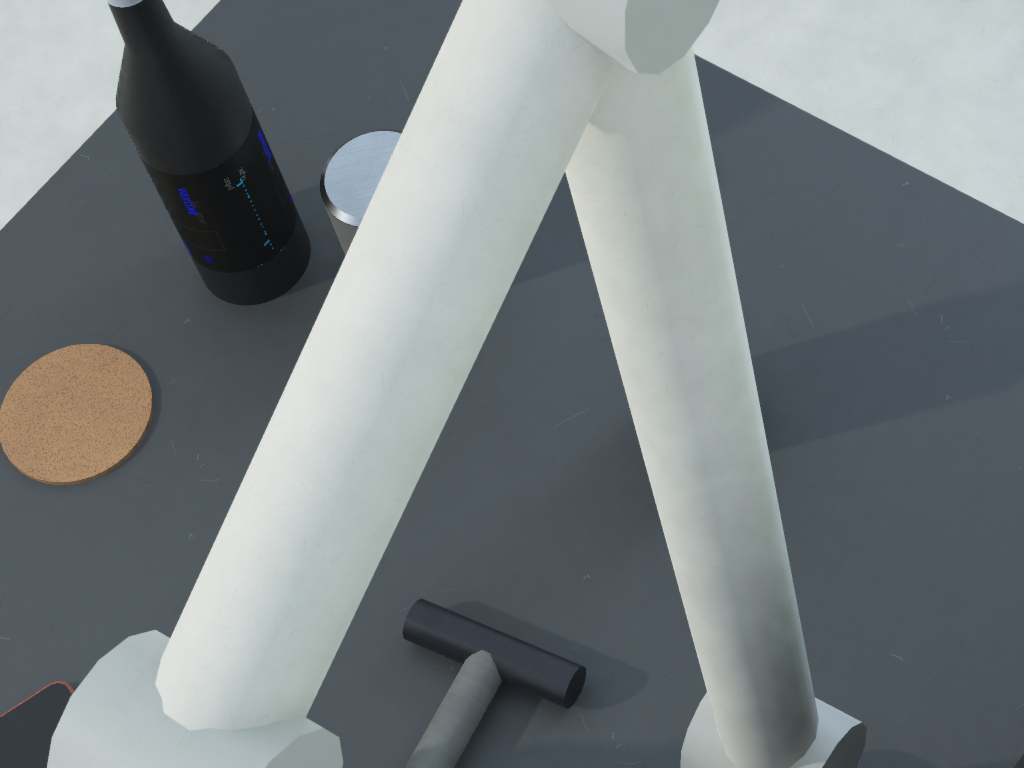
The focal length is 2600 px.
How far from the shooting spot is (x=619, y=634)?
154.6 cm

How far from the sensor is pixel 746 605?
115.2 centimetres

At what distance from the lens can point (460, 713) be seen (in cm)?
151.1

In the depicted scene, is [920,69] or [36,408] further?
[920,69]

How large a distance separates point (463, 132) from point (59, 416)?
3.099 feet

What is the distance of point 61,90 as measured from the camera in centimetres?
308.5

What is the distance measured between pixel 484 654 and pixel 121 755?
0.69 m

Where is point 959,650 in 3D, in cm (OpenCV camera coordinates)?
(25.8, 15.4, 150.3)

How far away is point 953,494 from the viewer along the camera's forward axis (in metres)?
1.55

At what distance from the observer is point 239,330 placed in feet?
5.60

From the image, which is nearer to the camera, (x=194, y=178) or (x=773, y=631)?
(x=773, y=631)

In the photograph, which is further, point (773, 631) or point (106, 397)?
point (106, 397)

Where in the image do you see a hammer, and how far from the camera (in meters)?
(480,677), 1.520 meters

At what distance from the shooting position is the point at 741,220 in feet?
5.51

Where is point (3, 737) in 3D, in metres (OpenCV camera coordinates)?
(-0.307, 0.214, 1.574)

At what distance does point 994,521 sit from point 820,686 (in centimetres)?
14.6

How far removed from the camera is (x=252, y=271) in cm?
168.2

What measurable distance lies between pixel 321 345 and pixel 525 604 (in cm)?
76.3
